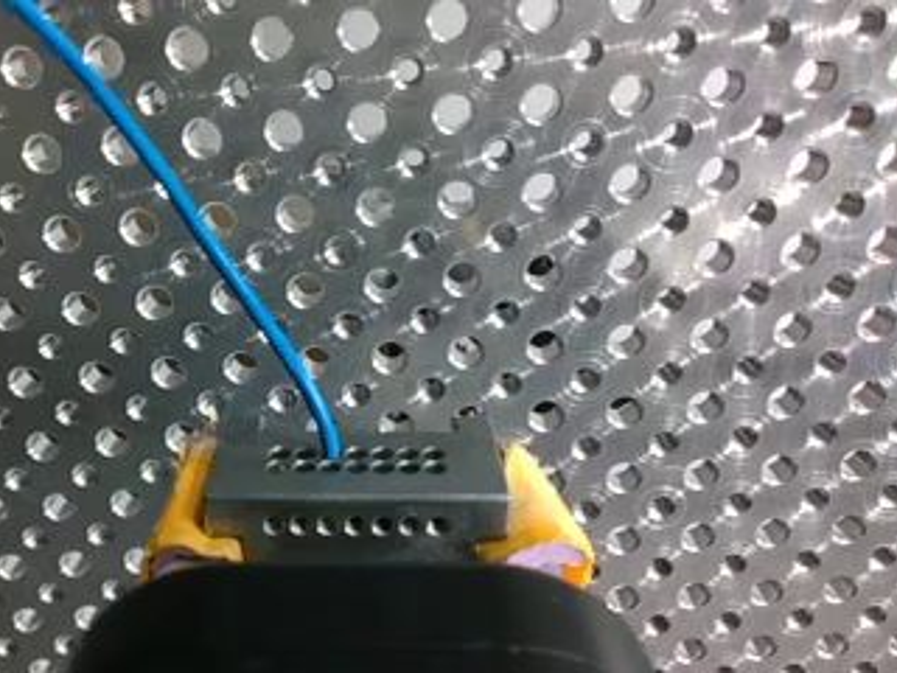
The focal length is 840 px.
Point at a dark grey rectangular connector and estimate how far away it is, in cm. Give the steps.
Position in the image: (399, 503)
Edges: (208, 495), (505, 488)
Apparent size = sqrt((505 - 208)^2 + (495 - 488)^2) = 297 px
Physical size: about 4.0 cm
Depth = focal length * physical size / apparent size = 840 * 4.0 / 297 = 11.3 cm
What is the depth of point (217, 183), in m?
0.21
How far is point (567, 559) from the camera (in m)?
0.11
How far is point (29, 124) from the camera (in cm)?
20.5
